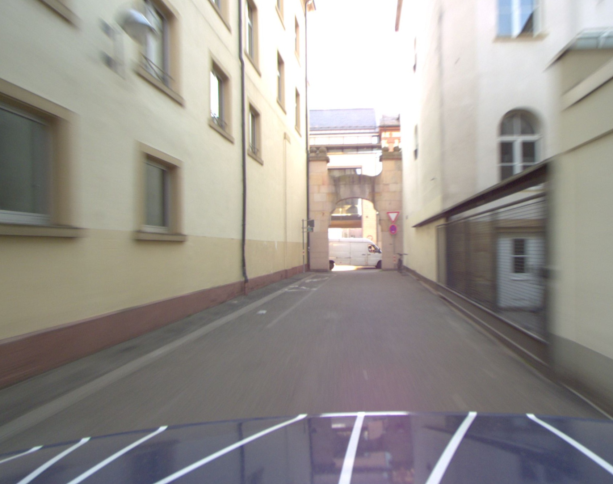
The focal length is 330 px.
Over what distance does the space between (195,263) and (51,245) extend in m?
3.53

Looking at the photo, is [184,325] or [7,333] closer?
[7,333]

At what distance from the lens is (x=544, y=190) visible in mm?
3269

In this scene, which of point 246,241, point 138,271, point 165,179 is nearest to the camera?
point 138,271

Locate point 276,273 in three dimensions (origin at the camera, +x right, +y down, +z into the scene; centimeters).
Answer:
(-117, 133, 1437)

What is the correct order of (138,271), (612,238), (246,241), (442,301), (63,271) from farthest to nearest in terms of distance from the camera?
(246,241) > (442,301) > (138,271) > (63,271) > (612,238)

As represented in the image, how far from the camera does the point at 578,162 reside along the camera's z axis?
273 cm

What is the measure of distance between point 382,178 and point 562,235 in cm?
1763

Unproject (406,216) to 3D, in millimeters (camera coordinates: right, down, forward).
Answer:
(5822, -1470, 18394)

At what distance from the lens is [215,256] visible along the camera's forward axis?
923 centimetres

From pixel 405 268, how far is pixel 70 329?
16298 millimetres

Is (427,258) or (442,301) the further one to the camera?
(427,258)

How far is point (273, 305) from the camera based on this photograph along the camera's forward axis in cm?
982

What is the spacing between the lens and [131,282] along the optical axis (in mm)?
6305

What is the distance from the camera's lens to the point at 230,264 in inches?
398

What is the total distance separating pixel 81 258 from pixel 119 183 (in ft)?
4.62

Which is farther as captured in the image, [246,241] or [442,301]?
[246,241]

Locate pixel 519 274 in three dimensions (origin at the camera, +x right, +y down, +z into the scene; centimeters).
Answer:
(643, 98, 899)

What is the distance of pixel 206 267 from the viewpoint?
8774mm

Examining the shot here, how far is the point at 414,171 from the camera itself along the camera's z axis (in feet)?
47.4

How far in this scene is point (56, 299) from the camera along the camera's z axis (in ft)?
16.4

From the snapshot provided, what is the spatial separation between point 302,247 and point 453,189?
38.8 feet

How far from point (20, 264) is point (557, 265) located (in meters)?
6.11
